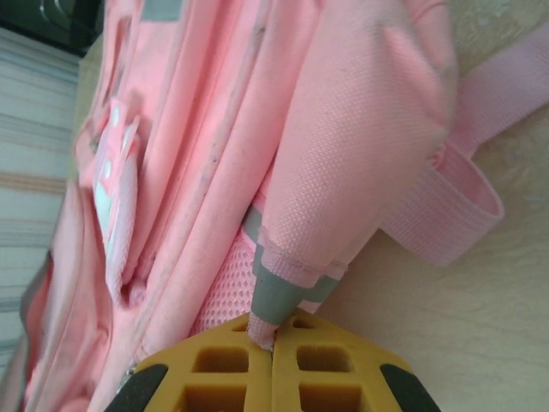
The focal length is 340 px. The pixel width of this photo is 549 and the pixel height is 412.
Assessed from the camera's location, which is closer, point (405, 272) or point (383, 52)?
point (383, 52)

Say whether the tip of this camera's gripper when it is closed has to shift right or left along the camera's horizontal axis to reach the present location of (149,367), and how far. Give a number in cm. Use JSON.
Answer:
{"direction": "left", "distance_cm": 2.5}

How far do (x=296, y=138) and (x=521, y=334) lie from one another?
0.386 ft

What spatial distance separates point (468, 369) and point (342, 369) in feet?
0.309

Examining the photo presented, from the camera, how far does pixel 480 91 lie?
5.25 inches

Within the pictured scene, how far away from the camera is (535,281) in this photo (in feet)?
0.398

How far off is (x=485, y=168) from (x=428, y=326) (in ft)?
0.236

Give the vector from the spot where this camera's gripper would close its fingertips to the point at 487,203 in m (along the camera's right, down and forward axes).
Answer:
(0.072, -0.036, 0.021)

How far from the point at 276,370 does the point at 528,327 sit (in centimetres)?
11.1

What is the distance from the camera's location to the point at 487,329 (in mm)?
130

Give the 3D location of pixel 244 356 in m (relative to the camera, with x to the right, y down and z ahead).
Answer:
(-0.007, 0.032, 0.072)

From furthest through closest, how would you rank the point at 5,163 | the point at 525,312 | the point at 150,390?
the point at 5,163 > the point at 525,312 > the point at 150,390

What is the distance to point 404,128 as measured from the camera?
6.7cm

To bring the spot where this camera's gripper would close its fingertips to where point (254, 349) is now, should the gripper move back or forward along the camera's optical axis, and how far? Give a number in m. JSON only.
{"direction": "back", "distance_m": 0.024}

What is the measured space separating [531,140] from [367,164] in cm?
10.1

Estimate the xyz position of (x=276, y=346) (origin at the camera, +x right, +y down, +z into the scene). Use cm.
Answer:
(0.0, 3.0, 7.1)

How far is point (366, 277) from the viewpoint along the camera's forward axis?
170 mm

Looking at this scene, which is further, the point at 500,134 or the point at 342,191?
the point at 500,134

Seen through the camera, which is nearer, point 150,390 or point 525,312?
point 150,390

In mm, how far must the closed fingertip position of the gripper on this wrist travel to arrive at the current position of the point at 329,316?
98

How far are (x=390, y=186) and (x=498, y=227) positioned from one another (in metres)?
0.090

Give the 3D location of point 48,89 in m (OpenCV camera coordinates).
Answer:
(-0.449, -0.228, 0.653)

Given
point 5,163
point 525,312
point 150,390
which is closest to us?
point 150,390

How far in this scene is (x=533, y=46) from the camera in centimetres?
12.7

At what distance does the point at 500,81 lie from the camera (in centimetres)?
13.1

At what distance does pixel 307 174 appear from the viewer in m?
0.068

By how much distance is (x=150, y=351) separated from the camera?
0.410 feet
